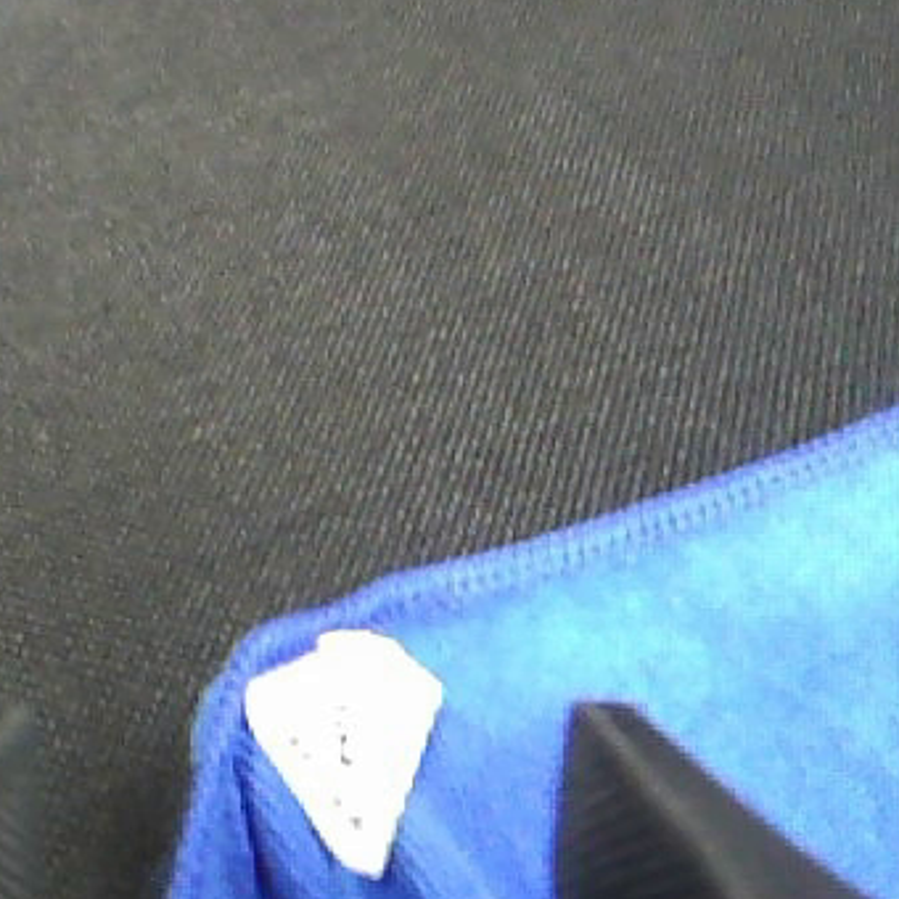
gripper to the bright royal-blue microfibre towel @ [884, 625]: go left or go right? Easy: right.
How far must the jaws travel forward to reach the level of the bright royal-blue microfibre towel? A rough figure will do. Roughly 59 mm.
